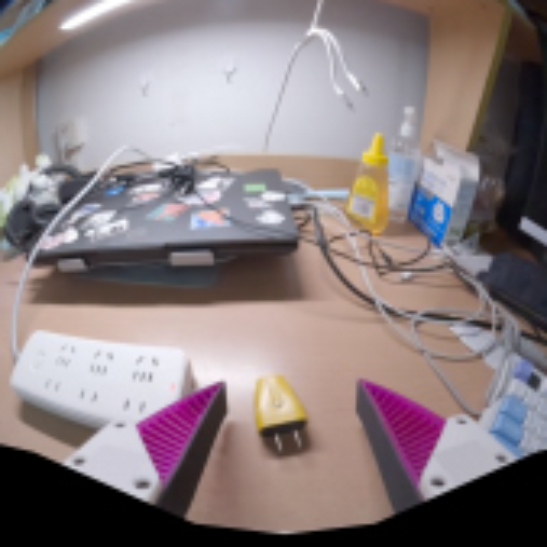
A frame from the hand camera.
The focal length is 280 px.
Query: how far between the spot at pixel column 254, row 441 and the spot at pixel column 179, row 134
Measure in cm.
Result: 67.9cm
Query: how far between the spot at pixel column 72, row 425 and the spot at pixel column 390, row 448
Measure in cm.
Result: 23.0cm
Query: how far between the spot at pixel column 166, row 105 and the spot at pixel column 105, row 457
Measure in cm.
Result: 71.9cm
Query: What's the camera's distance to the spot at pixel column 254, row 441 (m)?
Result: 0.172m
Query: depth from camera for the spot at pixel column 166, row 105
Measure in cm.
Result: 56.7cm
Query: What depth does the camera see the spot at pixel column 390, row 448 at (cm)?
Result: 8.5cm
